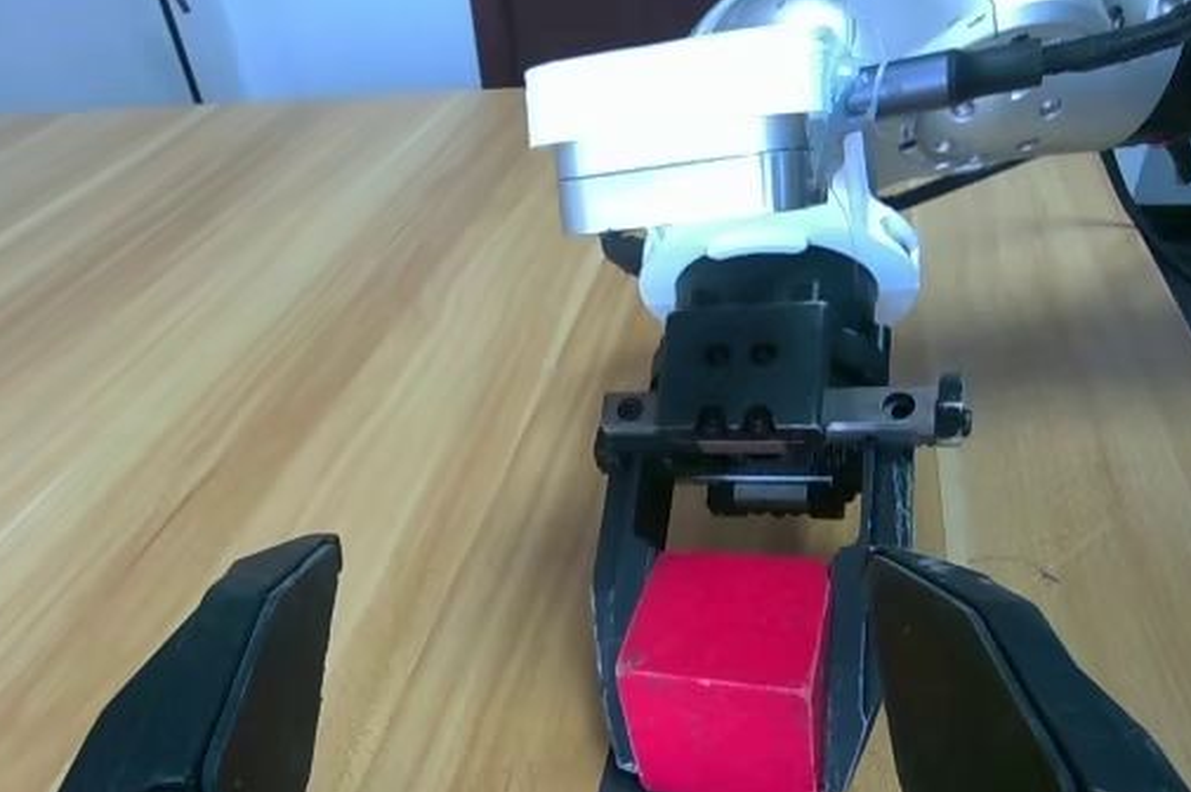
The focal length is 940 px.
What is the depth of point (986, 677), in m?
0.093
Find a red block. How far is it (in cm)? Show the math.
Position in the image: (720, 658)
Opposite edges: (618, 678), (822, 689)
Size in the image = sqrt((822 - 618)**2 + (689 - 678)**2) = 204 px
Physical size ~ 4.2 cm
Depth = focal length * physical size / size in the image = 940 * 4.2 / 204 = 19.4 cm
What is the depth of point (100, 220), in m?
0.581
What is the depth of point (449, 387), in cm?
37.8
